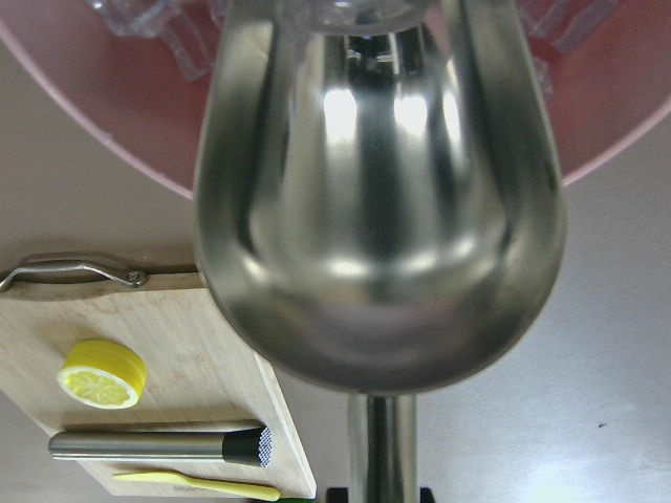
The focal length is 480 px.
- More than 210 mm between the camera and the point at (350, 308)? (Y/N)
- N
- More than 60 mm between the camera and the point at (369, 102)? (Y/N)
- Y
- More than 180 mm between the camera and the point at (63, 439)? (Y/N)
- Y
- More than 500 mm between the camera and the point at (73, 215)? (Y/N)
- N
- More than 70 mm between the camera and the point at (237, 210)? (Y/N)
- Y
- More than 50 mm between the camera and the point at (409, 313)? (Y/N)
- Y
